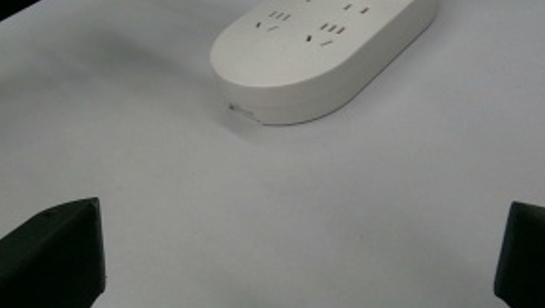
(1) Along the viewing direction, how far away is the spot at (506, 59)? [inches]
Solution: 9.7 in
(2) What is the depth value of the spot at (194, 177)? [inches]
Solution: 9.4 in
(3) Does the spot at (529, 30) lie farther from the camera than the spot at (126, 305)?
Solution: yep
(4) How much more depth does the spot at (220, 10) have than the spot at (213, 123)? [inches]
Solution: 4.3 in
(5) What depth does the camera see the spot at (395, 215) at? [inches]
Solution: 7.5 in
